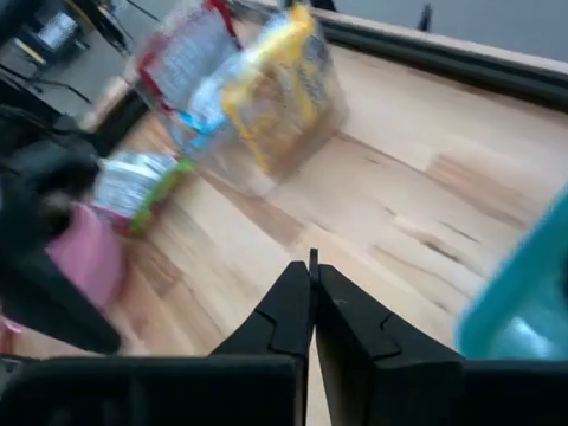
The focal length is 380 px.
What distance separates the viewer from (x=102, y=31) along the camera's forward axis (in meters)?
1.368

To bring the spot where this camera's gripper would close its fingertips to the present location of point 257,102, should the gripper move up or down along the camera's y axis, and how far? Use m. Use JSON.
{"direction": "up", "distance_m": 0.112}

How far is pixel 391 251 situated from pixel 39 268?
252mm

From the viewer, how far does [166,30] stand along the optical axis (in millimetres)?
449

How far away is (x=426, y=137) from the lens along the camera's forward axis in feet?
1.156

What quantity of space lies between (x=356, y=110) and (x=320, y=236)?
143 mm

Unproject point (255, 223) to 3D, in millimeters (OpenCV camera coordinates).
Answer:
(-30, 11, 403)

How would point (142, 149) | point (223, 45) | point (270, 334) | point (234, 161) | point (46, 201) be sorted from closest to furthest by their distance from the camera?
1. point (270, 334)
2. point (46, 201)
3. point (234, 161)
4. point (223, 45)
5. point (142, 149)

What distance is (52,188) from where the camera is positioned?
0.656 ft

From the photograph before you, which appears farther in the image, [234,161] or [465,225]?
[234,161]

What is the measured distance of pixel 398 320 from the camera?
0.233 feet

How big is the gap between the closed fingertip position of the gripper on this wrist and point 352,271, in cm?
22.7

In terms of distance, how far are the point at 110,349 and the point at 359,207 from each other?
0.252 metres

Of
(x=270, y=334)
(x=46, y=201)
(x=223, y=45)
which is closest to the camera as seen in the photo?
(x=270, y=334)

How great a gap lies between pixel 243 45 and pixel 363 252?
34.6cm

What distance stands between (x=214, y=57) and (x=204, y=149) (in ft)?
0.428

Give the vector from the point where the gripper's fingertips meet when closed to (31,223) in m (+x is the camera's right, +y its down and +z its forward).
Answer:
(-0.117, -0.015, 0.053)

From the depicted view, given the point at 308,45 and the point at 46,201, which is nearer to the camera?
the point at 46,201

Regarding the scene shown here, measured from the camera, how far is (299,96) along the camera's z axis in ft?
1.140

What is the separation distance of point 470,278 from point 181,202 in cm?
32.9

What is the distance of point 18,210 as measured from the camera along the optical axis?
0.160m

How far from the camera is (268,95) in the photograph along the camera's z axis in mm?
325

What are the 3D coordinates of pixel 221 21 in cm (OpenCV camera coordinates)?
(-7.4, -22.9, 45.8)

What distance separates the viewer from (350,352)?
0.068m

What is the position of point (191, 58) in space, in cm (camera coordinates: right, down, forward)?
(-11.2, -18.6, 46.0)

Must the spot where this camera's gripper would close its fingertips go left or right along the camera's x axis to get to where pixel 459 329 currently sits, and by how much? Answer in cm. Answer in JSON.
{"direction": "right", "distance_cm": 9.1}
